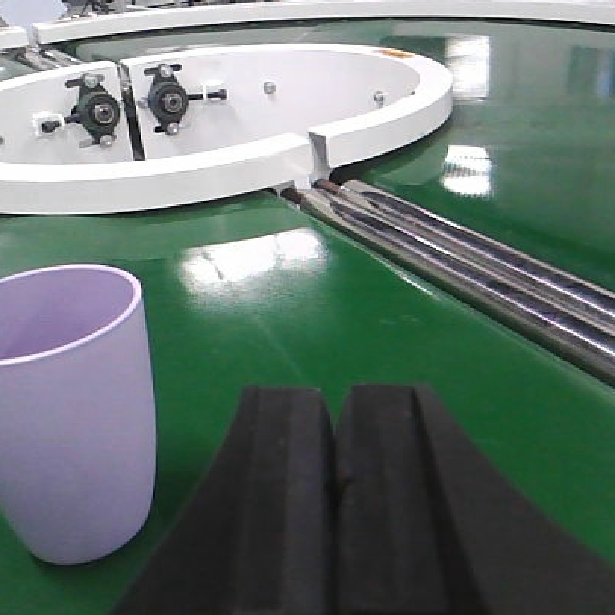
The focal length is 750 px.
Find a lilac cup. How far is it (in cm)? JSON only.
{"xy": [47, 406], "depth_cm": 26.8}
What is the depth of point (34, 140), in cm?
101.0
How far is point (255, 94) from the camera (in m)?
1.15
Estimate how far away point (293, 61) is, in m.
1.12
